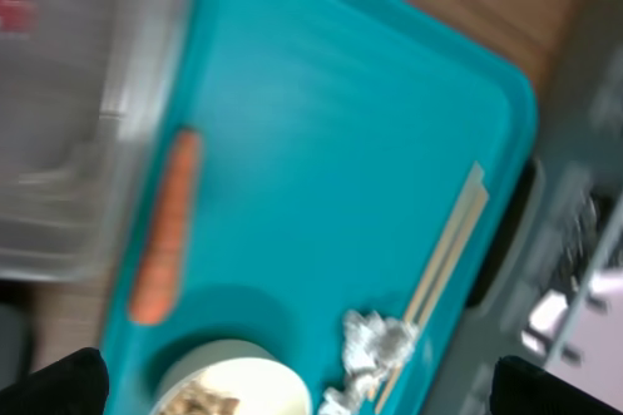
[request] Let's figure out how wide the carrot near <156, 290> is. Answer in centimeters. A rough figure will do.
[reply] about 2 cm
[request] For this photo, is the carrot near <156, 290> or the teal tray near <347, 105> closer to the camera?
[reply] the carrot
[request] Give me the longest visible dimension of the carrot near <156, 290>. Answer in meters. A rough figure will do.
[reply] about 0.12 m
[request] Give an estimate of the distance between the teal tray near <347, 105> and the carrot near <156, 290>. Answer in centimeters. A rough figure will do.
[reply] about 18 cm
